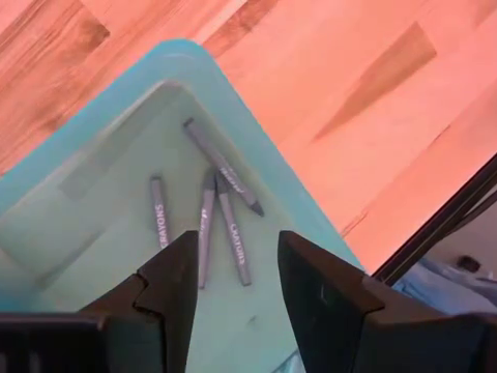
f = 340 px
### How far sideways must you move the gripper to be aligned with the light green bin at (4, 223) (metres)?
left by 0.154 m

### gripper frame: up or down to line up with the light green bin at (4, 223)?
down

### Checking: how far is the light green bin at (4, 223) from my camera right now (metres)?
0.229 m

